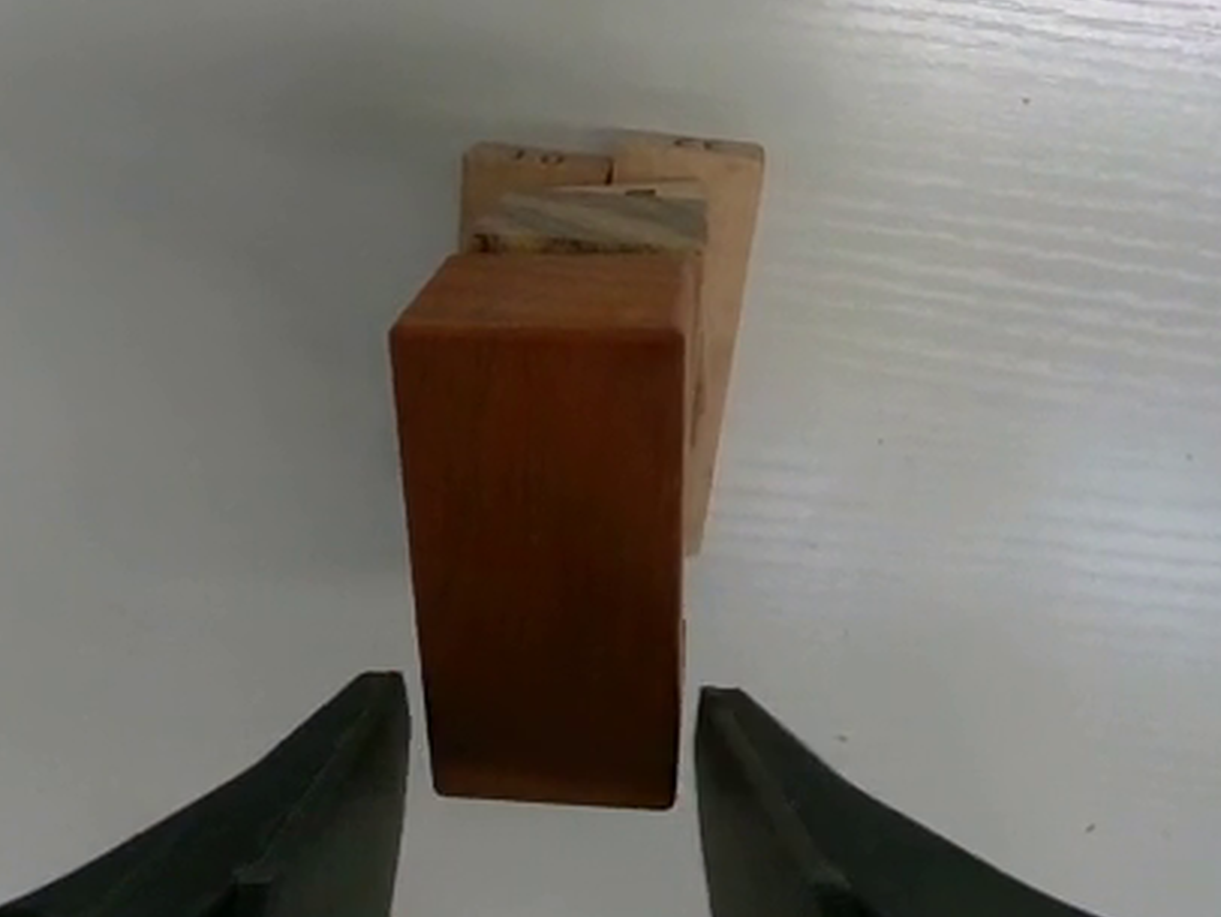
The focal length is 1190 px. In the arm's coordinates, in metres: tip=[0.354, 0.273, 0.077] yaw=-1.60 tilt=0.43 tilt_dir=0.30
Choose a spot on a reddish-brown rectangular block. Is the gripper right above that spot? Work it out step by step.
Reddish-brown rectangular block: pixel (536, 365)
Spot straight below the gripper: (541, 709)
Gap right in the picture ≈ 0.002 m
Gap up in the picture ≈ 0.048 m
Picture right, in the arm's axes = (cos(yaw), sin(yaw)) = (cos(-1.60), sin(-1.60)) = (-0.029, -1.000)
Picture up, in the arm's axes = (-sin(yaw), cos(yaw)) = (1.000, -0.029)
Move = gap right × picture right + gap up × picture up = 0.002 × (-0.029, -1.000) + 0.048 × (1.000, -0.029) = (0.048, -0.003) m
Target = tip + move = (0.354, 0.273) + (0.048, -0.003) = (0.402, 0.270) m
Distance to move = √(0.048² + (-0.003)²) = 0.048 m
Lined up (within 0.02 m)? 0.048 ≥ 0.02, so no
